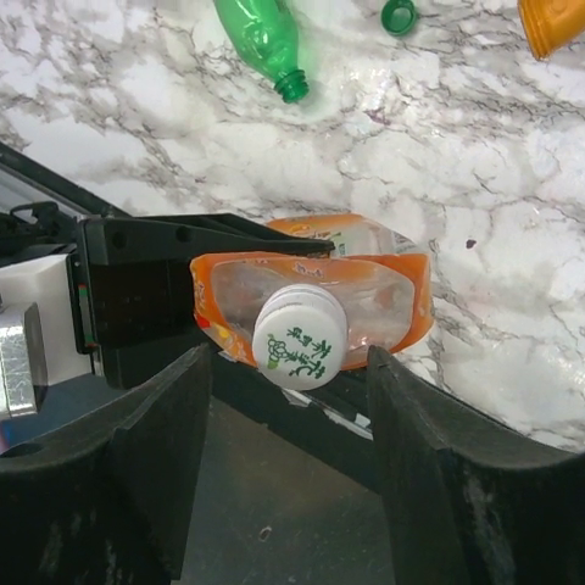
Which would a vertical shutter slit moving right-to-left across the frame expose last, the slim green bottle at (260, 27) or the orange bottle at (552, 23)?
A. the slim green bottle B. the orange bottle
A
The arm must reach the orange bottle at (552, 23), starting from the slim green bottle at (260, 27); which direction across the image is that, left or right?
A. right B. left
A
